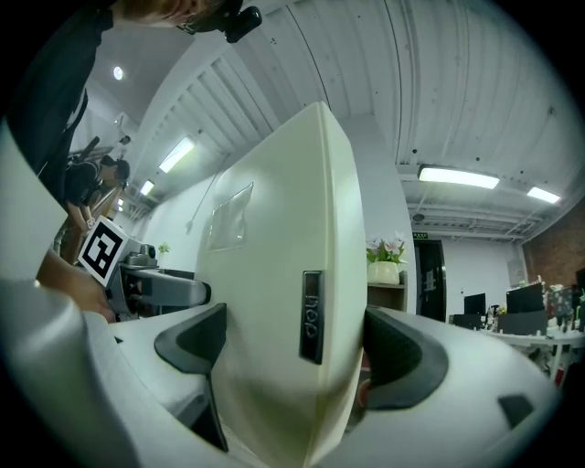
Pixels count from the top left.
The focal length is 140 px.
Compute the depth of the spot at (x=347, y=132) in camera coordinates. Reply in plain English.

From where the picture was taken, the spot at (x=347, y=132) is about 1.04 meters away.

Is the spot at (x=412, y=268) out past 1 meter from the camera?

No

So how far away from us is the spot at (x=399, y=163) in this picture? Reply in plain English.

The distance between the lens and the spot at (x=399, y=163) is 1.46 meters.

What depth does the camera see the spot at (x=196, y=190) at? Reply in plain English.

The depth of the spot at (x=196, y=190) is 1.76 meters.

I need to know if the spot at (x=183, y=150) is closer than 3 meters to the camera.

Yes

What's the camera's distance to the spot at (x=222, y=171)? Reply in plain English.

Measured from the camera, the spot at (x=222, y=171) is 1.60 meters away.

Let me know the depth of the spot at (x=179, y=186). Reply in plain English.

From where the picture was taken, the spot at (x=179, y=186) is about 2.38 meters away.

